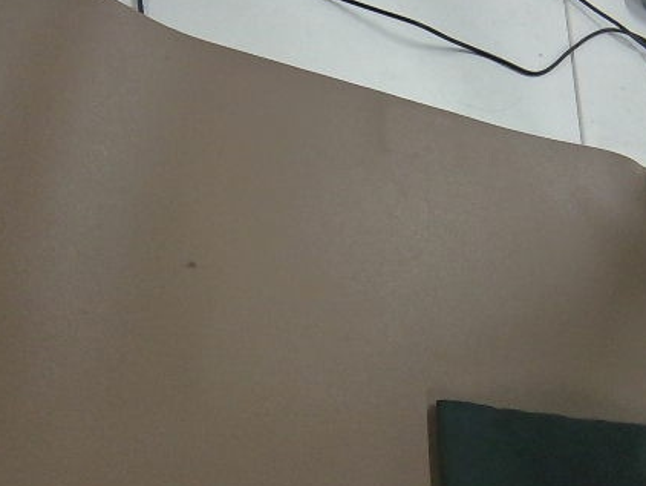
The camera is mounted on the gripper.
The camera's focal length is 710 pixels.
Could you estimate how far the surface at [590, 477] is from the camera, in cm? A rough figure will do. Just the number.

30

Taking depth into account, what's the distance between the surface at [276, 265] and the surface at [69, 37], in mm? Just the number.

138

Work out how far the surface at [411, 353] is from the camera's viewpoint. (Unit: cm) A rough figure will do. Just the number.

31

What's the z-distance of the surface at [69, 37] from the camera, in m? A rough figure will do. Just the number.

0.31

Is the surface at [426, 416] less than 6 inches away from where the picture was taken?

nope

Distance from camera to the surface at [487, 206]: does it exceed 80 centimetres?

nope

